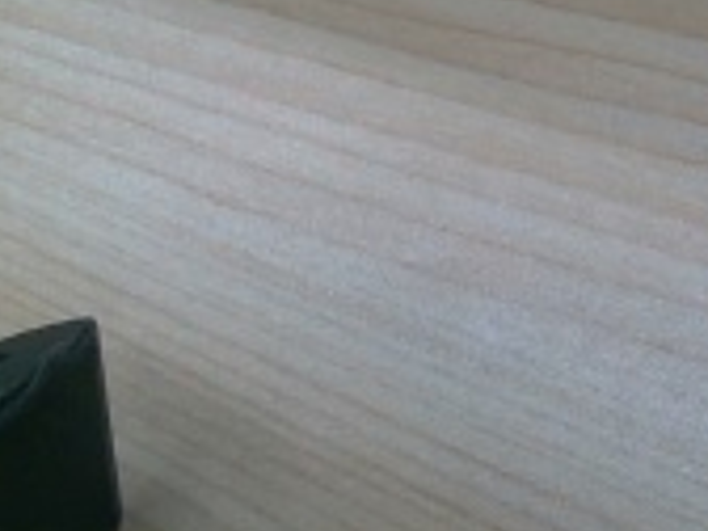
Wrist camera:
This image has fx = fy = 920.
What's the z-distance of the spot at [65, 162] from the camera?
125 millimeters
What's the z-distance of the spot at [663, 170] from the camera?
116 millimeters
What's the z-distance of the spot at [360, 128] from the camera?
123 millimeters
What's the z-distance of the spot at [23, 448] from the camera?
72 millimeters
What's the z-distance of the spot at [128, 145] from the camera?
125 millimeters
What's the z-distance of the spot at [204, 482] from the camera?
102 millimeters
